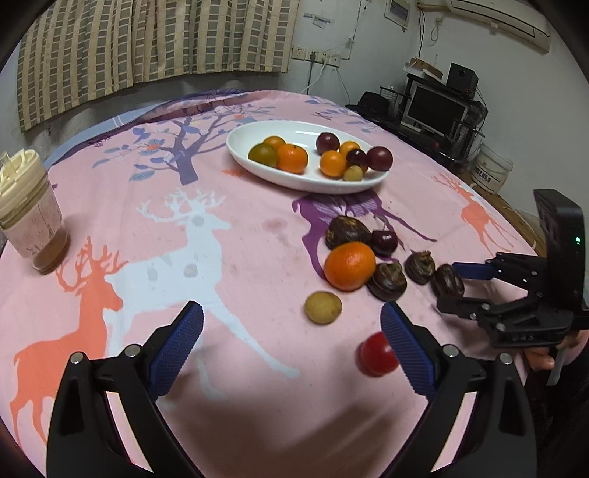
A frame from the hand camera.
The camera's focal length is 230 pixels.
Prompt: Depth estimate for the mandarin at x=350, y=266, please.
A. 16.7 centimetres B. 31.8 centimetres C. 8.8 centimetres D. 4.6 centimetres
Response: A

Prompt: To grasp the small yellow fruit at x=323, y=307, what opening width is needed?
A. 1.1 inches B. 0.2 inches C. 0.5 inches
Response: A

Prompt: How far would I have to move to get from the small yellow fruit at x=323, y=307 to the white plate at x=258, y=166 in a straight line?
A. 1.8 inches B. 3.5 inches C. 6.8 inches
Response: C

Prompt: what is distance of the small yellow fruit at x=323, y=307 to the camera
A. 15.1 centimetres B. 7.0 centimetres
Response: A

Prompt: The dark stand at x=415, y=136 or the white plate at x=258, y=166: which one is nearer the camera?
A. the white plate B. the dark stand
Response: A

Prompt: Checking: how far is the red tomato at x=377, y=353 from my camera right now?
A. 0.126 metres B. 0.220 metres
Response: A

